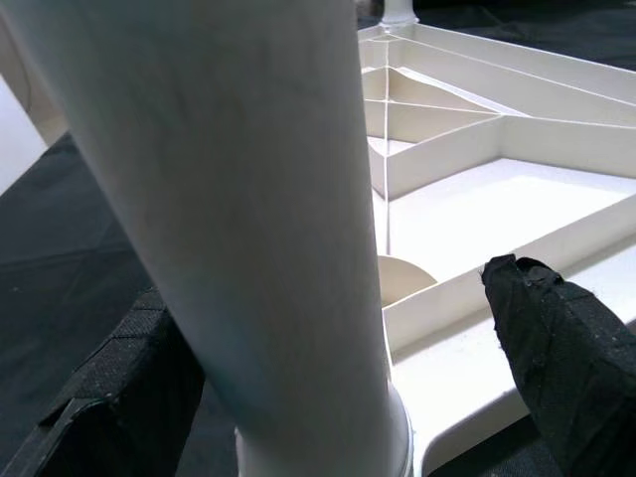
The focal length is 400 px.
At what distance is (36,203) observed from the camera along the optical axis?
0.395 m

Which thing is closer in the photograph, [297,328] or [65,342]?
[297,328]

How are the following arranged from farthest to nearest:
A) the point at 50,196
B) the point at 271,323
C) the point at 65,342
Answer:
the point at 50,196 > the point at 65,342 > the point at 271,323

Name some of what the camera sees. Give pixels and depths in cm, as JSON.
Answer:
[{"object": "table leg", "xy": [248, 218], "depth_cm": 5.4}]

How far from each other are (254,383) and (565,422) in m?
0.055

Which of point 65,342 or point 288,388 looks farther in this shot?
point 65,342

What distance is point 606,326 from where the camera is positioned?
0.220ft

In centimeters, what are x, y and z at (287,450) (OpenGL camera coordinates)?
(-0.6, -4.5, -8.2)

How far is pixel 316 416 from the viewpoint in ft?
0.251

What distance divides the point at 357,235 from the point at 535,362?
0.047 m

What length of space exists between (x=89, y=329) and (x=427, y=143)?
248 mm

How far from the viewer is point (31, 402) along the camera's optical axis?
206mm

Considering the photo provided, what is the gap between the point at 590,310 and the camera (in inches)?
2.78

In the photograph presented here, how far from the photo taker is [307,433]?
0.079 metres

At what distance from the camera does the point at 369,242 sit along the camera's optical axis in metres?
0.069

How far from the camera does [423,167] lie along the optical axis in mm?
277

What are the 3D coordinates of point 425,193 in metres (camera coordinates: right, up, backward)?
(0.074, 0.025, -0.275)
